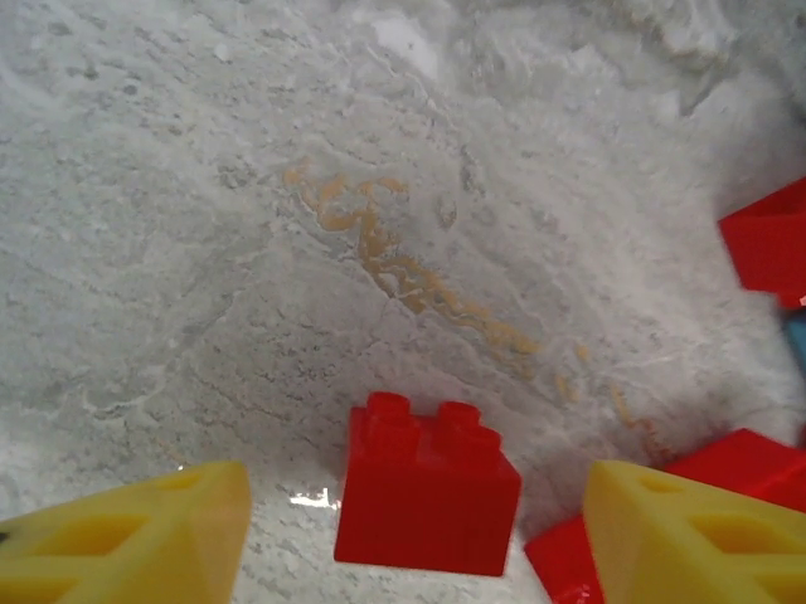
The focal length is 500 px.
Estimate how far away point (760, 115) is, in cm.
11.9
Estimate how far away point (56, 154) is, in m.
0.104
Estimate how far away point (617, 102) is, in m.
0.115
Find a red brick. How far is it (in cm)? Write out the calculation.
Pixel: (427, 483)
Opposite edges: (346, 475), (520, 494)
Apparent span = sqrt((520 - 346)**2 + (494 - 475)**2) = 175 px
Physical span ~ 3.1 cm
Depth = focal length * physical span / apparent span = 500 * 3.1 / 175 = 8.9 cm
